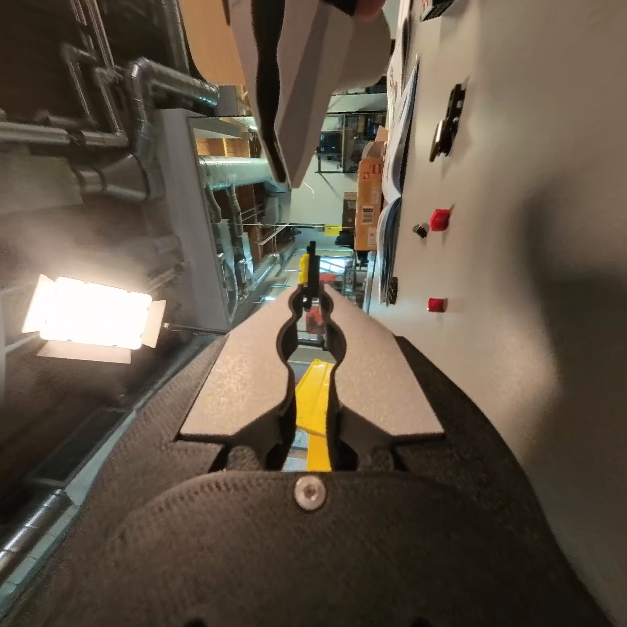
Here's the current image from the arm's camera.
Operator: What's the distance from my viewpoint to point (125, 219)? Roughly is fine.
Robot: 9 ft
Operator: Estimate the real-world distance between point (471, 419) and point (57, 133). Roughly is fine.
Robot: 9 ft
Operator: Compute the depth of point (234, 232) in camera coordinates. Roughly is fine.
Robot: 15 ft
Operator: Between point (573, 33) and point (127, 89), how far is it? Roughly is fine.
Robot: 11 ft
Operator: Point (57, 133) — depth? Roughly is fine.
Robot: 6 ft
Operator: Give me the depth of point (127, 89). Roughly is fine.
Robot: 7 ft
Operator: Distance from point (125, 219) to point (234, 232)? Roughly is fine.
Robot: 7 ft
